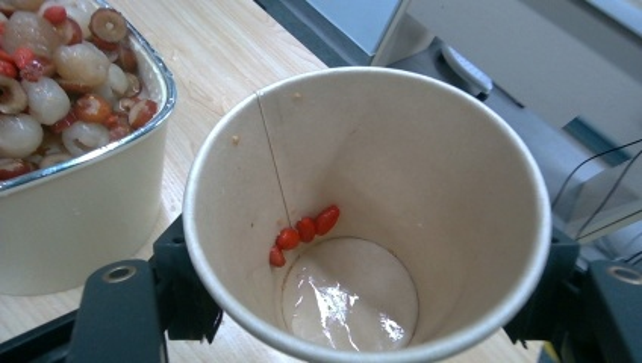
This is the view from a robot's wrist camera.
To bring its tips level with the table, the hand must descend 17.4cm.
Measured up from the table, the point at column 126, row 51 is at 12.3cm.
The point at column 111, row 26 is 13.2cm above the table.
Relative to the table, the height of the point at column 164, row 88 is 12.7cm.
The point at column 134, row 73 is 11.2cm above the table.
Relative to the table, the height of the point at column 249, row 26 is 0.0cm.
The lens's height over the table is 26.0cm.
